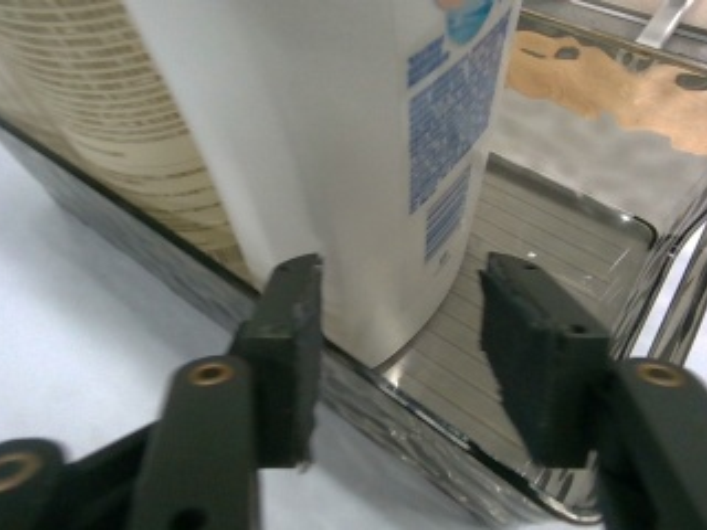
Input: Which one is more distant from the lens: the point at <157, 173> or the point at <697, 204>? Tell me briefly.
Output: It would be the point at <697, 204>.
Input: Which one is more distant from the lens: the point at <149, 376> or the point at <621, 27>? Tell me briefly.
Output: It would be the point at <621, 27>.
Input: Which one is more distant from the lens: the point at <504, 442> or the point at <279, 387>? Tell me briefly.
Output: It would be the point at <504, 442>.
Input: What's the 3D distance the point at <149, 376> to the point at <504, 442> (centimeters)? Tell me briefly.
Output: They're about 14 cm apart.
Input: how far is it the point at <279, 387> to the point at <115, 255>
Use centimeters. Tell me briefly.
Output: Close to 18 cm.
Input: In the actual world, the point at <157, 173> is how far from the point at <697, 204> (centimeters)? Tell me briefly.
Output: About 18 cm, straight-line.
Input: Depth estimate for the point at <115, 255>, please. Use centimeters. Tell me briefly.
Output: Depth: 23 cm.
